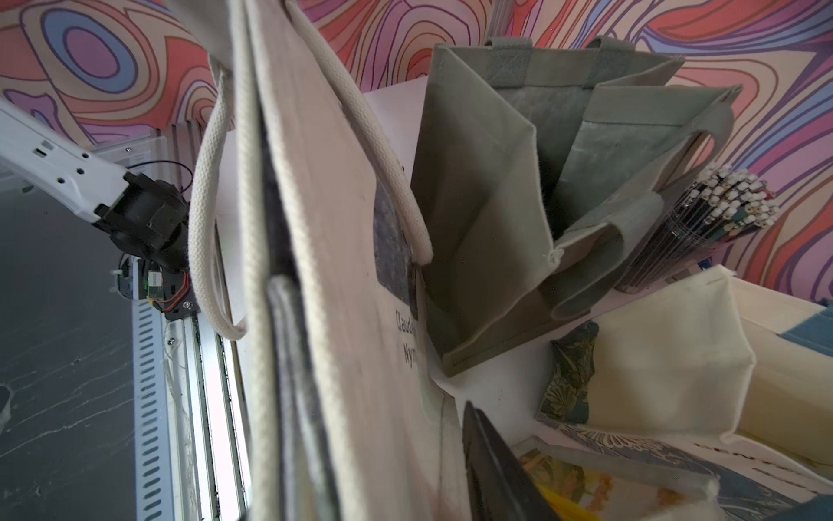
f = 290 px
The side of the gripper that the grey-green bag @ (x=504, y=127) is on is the right.
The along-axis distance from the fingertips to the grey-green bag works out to seventeen centimetres.
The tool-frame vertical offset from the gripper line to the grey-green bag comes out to seven centimetres up.
